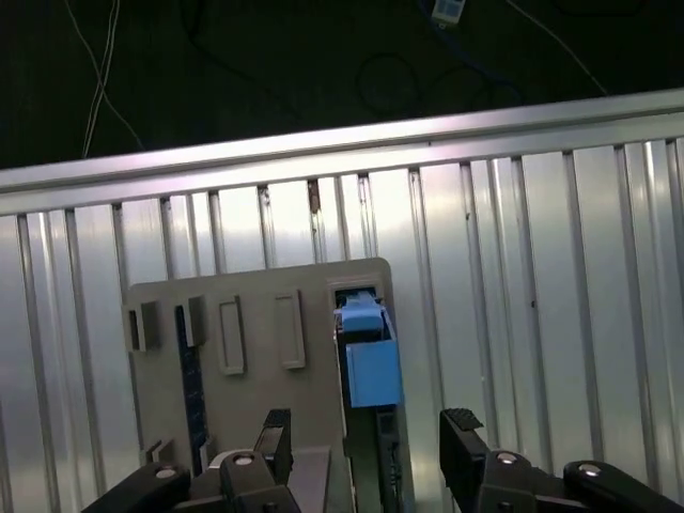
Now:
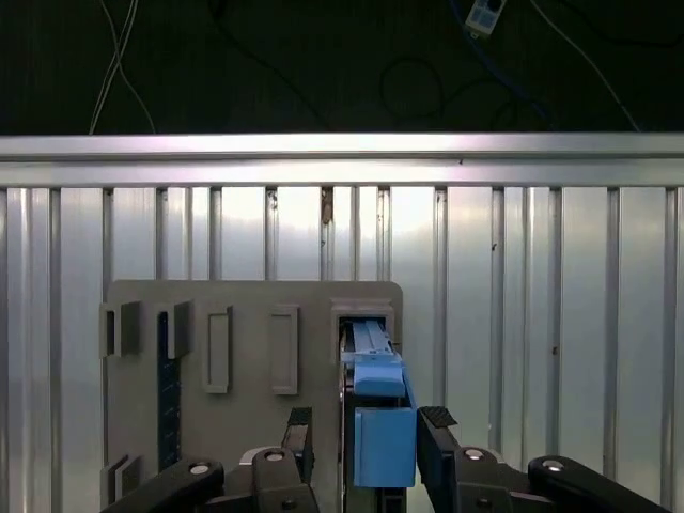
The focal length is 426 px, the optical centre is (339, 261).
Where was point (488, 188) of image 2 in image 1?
[456, 164]
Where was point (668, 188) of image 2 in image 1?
[616, 146]
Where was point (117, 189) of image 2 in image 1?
[124, 203]
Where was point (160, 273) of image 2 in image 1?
[172, 273]
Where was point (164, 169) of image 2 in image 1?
[163, 181]
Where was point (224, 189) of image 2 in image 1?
[221, 192]
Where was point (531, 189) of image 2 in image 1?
[495, 161]
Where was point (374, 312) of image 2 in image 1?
[365, 284]
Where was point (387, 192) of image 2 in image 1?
[366, 179]
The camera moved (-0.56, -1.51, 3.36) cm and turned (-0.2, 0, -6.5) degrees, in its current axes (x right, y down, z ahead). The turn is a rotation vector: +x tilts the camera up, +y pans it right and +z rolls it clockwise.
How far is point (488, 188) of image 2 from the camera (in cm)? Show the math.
Same point in image 1: (456, 164)
Lens distortion: small
With the camera's turn undone = (456, 164) rotated by (0.2, 0, 6.5) degrees = (466, 176)
Parallax in x = 466 − 488 = -22 px
Pixels from centre = 466 − 339 = 127 px
Depth = (focal length × move right − pixels from centre × move ahead) / parallax = (426 × (-0.56) − 127 × 3.36) / (-22) = (-238.56 − 426.72) / (-22) = -665.28 / (-22) = 30.2 cm
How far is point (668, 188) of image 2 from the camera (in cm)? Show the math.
Same point in image 1: (616, 146)
Lens distortion: small
With the camera's turn undone = (616, 146) rotated by (0.2, 0, 6.5) degrees = (628, 177)
Parallax in x = 628 − 668 = -40 px
Pixels from centre = 628 − 339 = 289 px
Depth = (focal length × move right − pixels from centre × move ahead) / parallax = (426 × (-0.56) − 289 × 3.36) / (-40) = (-238.56 − 971.04) / (-40) = -1209.6 / (-40) = 30.2 cm
